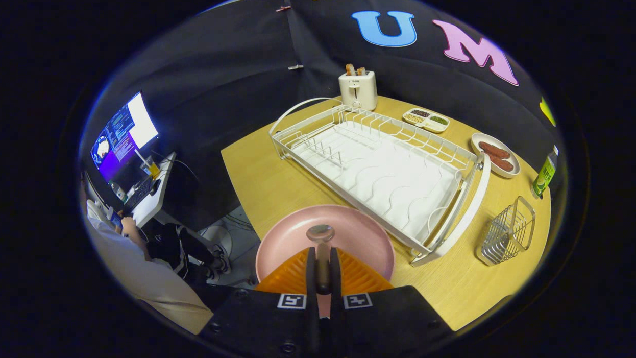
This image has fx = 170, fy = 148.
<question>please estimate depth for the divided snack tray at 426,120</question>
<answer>Approximately 0.424 m.</answer>
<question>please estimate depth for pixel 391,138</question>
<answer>Approximately 0.371 m.</answer>
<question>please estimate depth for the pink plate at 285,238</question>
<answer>Approximately 0.227 m.</answer>
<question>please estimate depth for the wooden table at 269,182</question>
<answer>Approximately 0.357 m.</answer>
